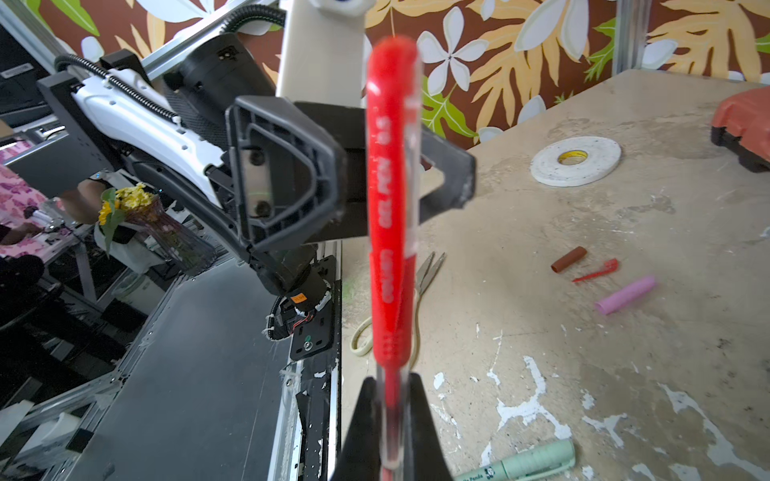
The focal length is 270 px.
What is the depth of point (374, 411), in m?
0.076
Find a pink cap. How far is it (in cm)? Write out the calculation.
Position in the image: (643, 286)
Endpoints: (598, 311), (655, 280)
Span in the image = √((655 - 598)² + (311 - 280)²) = 65 px
True span ≈ 6.3 cm
Depth = focal length · true span / span in the image = 270 · 6.3 / 65 = 26.2 cm
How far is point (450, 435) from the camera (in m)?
0.265
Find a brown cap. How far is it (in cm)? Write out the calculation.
Position in the image: (576, 254)
Endpoints: (553, 270), (584, 248)
Span in the image = √((584 - 553)² + (270 - 248)²) = 38 px
True span ≈ 4.5 cm
Depth = focal length · true span / span in the image = 270 · 4.5 / 38 = 32.0 cm
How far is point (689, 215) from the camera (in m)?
0.312
